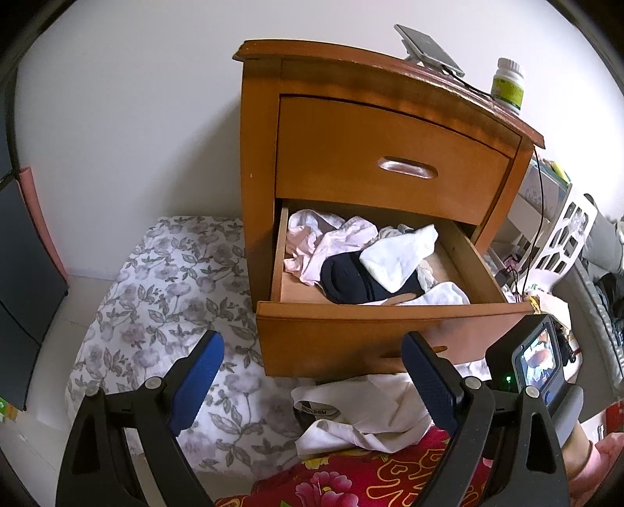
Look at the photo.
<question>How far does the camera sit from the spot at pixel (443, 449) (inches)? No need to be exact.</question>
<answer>8 inches, roughly.</answer>
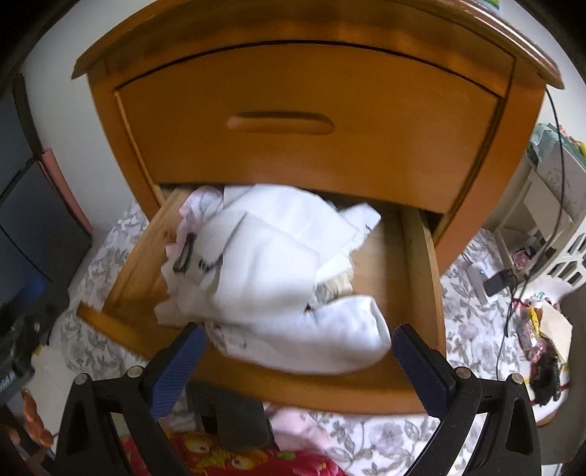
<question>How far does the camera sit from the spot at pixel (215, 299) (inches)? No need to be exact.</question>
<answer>8 inches, roughly.</answer>
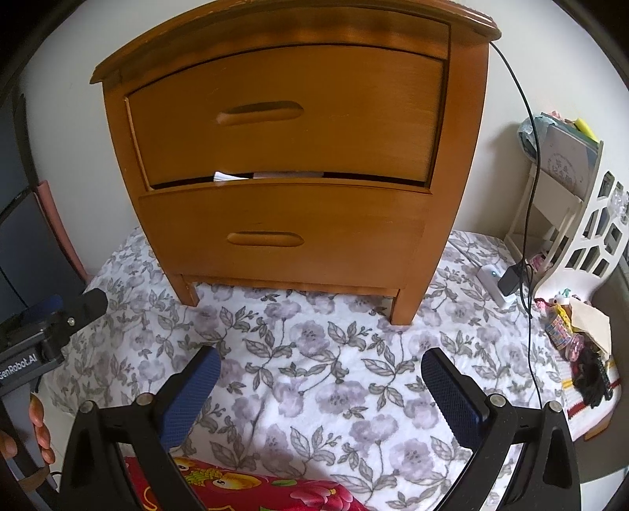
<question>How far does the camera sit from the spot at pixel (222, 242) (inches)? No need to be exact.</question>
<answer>12 inches, roughly.</answer>
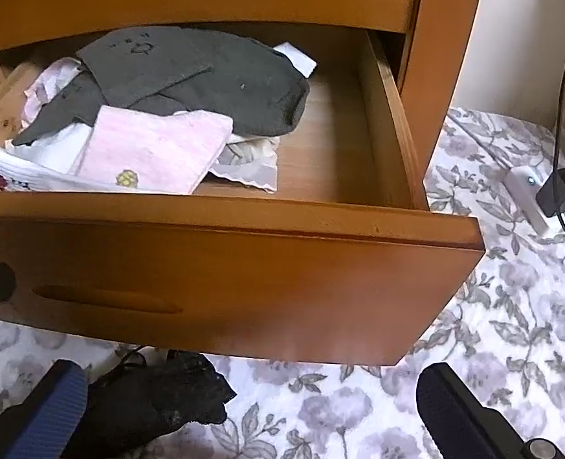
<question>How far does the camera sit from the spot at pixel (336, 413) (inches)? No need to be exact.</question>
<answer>14 inches, roughly.</answer>
